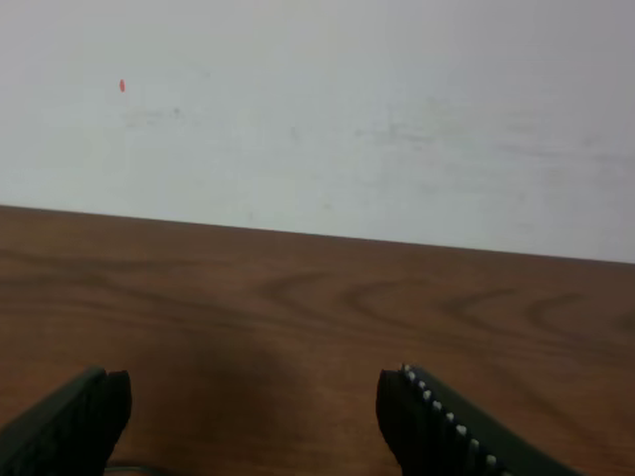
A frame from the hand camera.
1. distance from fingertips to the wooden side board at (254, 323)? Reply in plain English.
From the end effector fingertips to the wooden side board at (254, 323) it is 0.350 metres.
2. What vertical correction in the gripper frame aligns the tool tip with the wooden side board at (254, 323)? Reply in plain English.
The up/down move of the end effector in its own frame that lines it up with the wooden side board at (254, 323) is 0.200 metres down.
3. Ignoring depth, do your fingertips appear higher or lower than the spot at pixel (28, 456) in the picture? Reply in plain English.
The fingertips are higher in the picture.
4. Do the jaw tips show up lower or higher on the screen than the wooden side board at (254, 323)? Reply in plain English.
The jaw tips are lower in the shot.
